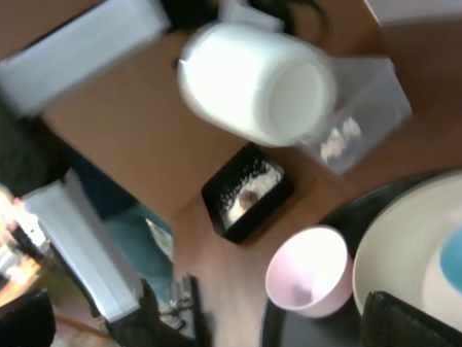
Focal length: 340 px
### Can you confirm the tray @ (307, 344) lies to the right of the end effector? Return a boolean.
True

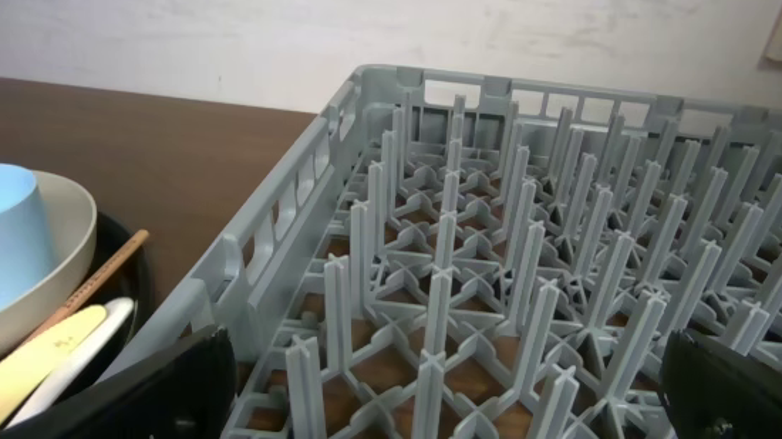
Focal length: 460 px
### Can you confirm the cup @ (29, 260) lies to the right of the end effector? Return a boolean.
False

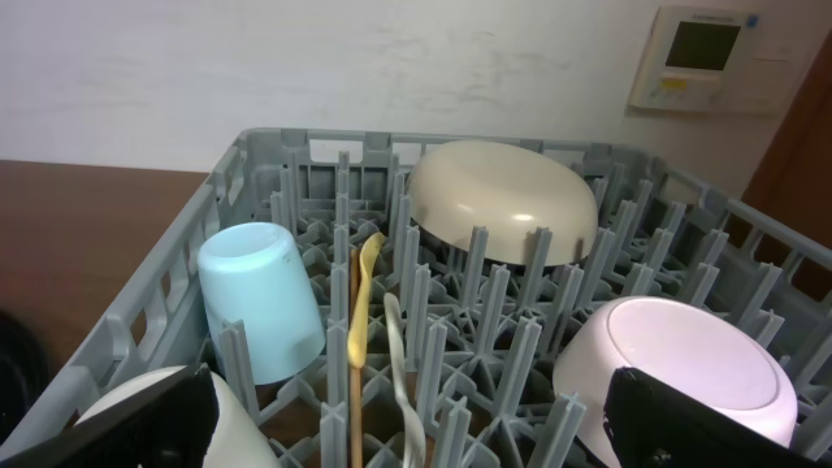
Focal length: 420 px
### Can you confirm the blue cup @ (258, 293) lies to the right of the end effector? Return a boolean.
False

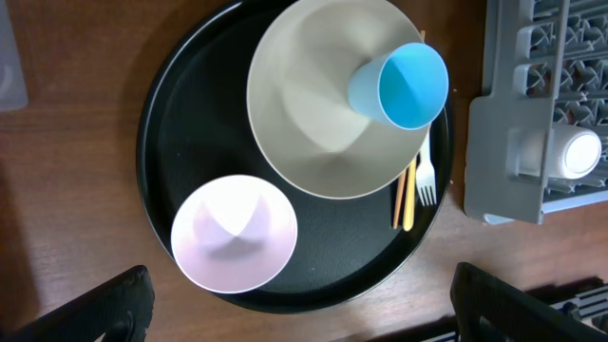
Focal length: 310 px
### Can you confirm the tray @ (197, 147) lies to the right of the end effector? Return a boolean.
False

